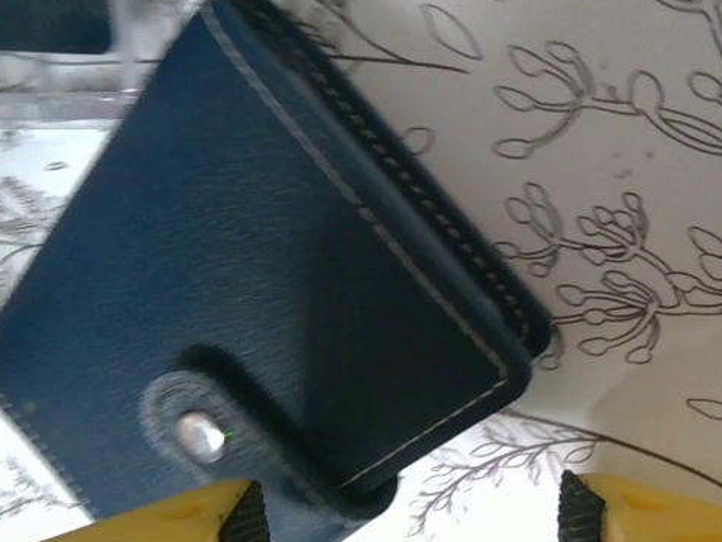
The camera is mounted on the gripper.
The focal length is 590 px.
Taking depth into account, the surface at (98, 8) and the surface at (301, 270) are 6 centimetres apart.
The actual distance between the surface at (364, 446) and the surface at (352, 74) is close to 6 centimetres.
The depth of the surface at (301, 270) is 9 centimetres.
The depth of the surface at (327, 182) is 8 centimetres.
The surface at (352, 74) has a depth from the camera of 10 centimetres.
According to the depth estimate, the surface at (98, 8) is 10 centimetres from the camera.
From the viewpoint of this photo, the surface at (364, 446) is 9 centimetres away.
